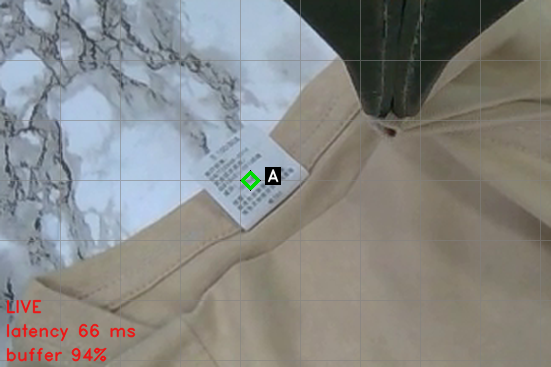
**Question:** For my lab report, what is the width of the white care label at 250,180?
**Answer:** 3.0 cm

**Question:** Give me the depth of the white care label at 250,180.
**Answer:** 23.6 cm

